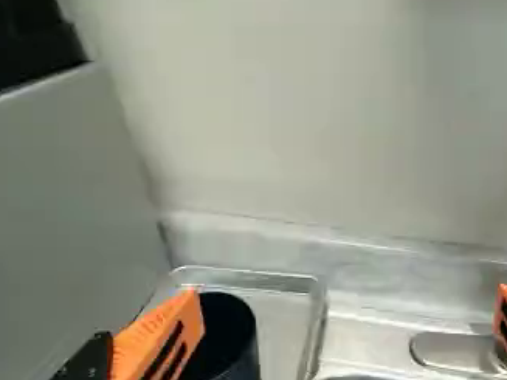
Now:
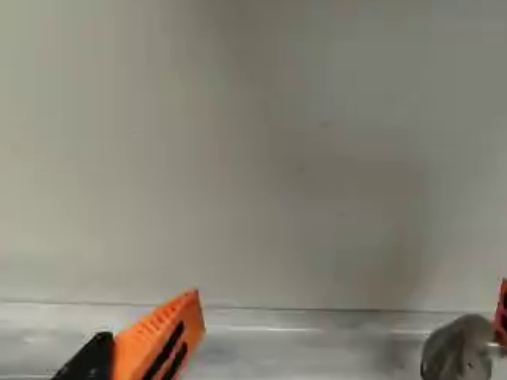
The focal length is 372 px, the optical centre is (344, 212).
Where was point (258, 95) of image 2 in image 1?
[438, 70]
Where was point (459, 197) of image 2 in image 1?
out of view
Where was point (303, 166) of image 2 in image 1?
[455, 121]
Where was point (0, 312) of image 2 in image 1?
[213, 219]
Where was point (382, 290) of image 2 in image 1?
[490, 228]
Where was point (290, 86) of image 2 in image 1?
[461, 64]
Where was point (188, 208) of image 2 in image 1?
[367, 148]
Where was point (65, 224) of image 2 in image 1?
[281, 154]
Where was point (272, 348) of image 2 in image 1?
[400, 265]
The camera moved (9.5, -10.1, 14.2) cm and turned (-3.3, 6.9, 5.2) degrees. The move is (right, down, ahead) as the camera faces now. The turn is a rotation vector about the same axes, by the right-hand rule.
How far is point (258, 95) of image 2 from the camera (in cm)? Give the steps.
Match in image 1: (438, 70)
Lens distortion: small
Without the rotation = (438, 70) rotated by (3.3, -6.9, -5.2) degrees = (379, 42)
Disparity in x = 379 - 258 = 121 px
Pixels from centre = 379 - 344 = 35 px
Depth = (focal length * move right - pixels from centre * move ahead) / disparity = (372 * 9.5 - 35 * 14.2) / 121 = (3534 - 497) / 121 = 3037 / 121 = 25.1 cm
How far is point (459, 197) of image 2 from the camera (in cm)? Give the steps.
Match in image 1: out of view, so can't triangulate
Estimated depth ≈ 30.4 cm
